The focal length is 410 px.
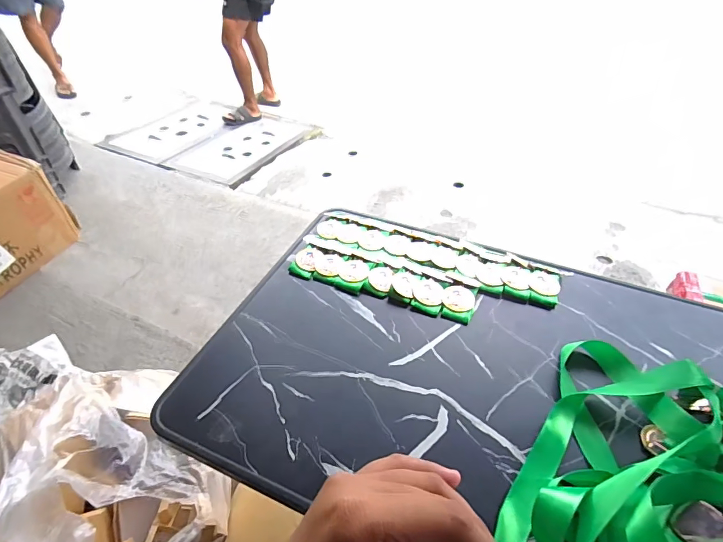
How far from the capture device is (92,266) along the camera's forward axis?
1.484 m

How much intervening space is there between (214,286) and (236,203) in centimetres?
47.5

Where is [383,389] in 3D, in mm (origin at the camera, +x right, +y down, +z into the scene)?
(22, 118, 412)

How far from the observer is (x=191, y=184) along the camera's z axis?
1.872 meters

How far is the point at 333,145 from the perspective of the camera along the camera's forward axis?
237.4 centimetres

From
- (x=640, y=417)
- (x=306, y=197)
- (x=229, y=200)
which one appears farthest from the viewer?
(x=306, y=197)

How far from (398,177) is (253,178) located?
2.439 ft

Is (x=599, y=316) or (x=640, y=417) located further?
(x=599, y=316)

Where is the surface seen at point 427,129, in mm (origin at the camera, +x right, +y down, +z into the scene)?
(400, -863, 2530)

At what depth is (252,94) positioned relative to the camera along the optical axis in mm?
2486

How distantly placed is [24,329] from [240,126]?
1.848 meters

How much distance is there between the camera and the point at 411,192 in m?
2.063

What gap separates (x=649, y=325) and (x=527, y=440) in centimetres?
23.6

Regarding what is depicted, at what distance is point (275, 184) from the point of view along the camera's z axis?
2.083 metres

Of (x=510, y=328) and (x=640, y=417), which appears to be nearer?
(x=640, y=417)

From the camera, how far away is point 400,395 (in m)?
0.408

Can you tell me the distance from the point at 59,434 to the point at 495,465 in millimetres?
454

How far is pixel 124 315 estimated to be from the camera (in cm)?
103.2

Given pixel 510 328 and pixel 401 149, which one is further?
pixel 401 149

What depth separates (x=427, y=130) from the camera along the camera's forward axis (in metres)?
2.532

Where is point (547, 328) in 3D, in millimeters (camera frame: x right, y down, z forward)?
(213, 66, 482)

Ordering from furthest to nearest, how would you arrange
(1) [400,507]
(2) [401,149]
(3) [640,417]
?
(2) [401,149] → (3) [640,417] → (1) [400,507]

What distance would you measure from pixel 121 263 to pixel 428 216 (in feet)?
4.211
